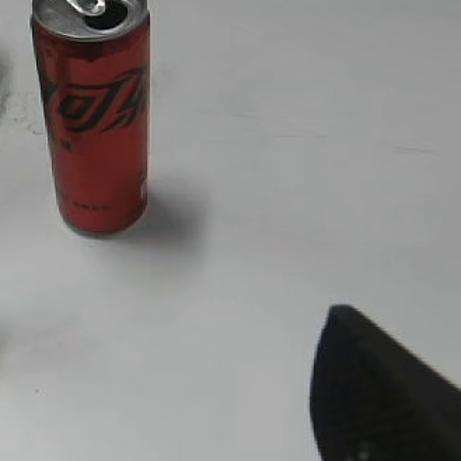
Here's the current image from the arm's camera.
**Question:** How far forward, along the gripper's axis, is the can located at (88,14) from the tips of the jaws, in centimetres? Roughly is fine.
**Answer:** 21 centimetres along the approach axis.

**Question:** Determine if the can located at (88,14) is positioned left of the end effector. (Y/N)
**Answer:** Y

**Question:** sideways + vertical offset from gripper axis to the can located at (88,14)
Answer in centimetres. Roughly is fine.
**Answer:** Shift 2 centimetres to the left and 3 centimetres up.

